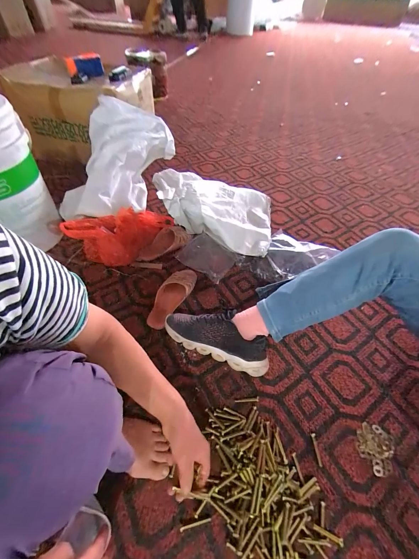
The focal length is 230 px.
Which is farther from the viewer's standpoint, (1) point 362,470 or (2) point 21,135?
(2) point 21,135

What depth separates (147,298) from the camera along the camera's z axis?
2.295 feet

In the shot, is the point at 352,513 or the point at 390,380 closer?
the point at 352,513

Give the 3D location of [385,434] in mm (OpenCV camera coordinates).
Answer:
(369, 325, 489)

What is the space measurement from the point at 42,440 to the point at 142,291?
558mm

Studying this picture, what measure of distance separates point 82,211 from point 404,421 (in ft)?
3.315

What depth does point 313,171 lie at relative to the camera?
1170mm

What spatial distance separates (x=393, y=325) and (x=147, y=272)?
73.2 cm

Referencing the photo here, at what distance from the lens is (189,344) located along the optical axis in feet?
1.734

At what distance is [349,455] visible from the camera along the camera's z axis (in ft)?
1.530

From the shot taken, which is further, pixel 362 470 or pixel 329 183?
pixel 329 183

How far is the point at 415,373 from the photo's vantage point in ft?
1.879

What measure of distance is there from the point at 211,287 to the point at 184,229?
244mm

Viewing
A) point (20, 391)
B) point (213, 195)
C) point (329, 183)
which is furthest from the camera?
point (329, 183)

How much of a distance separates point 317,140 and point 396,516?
5.373 ft

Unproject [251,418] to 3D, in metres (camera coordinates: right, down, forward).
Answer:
(0.089, 0.293, 0.488)

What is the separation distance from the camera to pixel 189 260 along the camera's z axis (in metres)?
0.782

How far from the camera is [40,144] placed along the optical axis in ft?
3.246

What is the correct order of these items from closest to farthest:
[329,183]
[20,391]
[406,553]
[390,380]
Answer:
[20,391] < [406,553] < [390,380] < [329,183]

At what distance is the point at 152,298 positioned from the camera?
0.700 metres

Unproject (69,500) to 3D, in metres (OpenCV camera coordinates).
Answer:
(-0.101, 0.159, 0.168)

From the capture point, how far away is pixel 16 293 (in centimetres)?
20.0

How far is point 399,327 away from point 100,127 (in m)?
1.163
